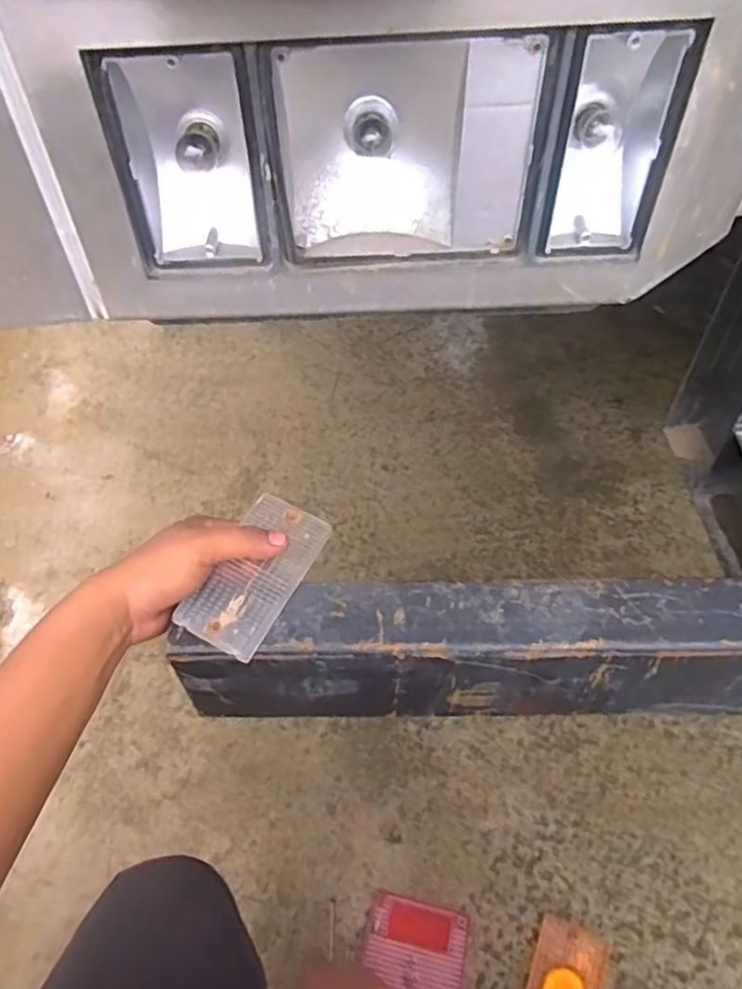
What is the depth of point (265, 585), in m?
0.464
